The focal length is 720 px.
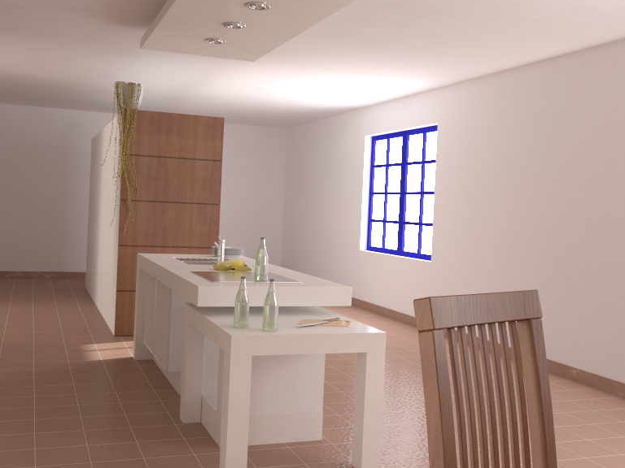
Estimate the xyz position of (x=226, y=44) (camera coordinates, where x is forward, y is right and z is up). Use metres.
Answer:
(5.16, -0.62, 1.37)

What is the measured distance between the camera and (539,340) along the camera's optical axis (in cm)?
142

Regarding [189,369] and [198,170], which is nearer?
[189,369]

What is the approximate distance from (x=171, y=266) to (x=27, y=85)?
500 cm

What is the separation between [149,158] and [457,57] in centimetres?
279

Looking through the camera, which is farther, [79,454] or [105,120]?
[105,120]

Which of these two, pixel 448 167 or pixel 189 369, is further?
pixel 448 167

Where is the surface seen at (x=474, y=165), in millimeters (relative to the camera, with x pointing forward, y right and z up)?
(6780, 1513, 645)

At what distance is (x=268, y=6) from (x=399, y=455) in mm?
2547

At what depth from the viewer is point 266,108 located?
9.48m

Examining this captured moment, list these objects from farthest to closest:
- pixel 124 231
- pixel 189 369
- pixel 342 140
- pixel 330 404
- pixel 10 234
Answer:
pixel 10 234 → pixel 342 140 → pixel 124 231 → pixel 330 404 → pixel 189 369

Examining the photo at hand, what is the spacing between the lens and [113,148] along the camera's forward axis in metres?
6.97

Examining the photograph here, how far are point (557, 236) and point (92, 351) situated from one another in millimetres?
3760

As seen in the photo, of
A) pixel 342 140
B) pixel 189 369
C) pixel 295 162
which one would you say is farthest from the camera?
pixel 295 162

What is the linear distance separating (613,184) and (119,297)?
162 inches

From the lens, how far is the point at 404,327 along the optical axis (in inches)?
298

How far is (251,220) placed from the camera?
38.1ft

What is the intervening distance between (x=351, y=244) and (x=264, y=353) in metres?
6.18

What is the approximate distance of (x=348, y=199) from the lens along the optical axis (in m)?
9.41

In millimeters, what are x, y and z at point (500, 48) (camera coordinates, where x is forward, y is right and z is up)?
(5532, 1438, 1427)

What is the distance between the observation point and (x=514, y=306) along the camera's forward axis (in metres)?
1.39

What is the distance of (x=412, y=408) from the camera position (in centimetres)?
448

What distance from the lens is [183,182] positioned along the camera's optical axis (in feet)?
21.2
